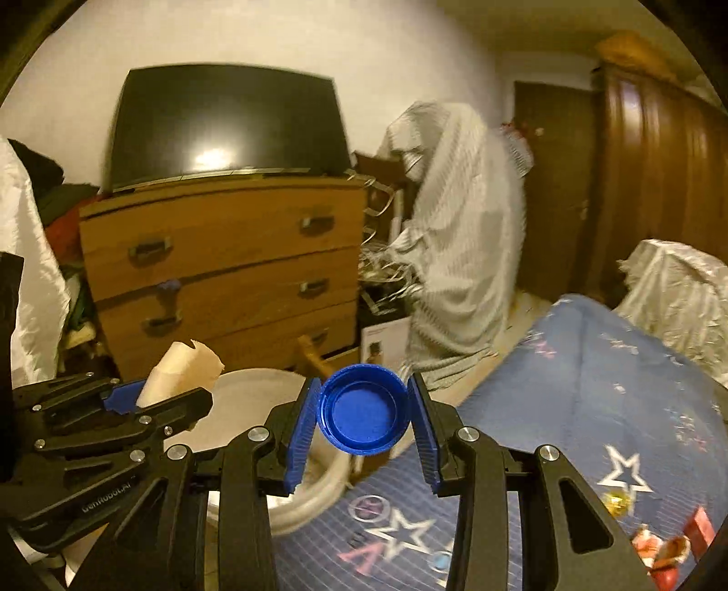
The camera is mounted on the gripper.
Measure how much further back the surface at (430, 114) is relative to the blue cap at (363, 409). 128.3cm
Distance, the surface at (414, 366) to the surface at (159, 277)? 113.3cm
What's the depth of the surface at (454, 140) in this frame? 133.6cm
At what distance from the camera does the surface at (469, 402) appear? 42.8cm
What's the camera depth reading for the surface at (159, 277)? 56.5cm
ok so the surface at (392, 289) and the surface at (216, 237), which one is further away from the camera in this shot the surface at (392, 289)
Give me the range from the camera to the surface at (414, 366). 132.0cm
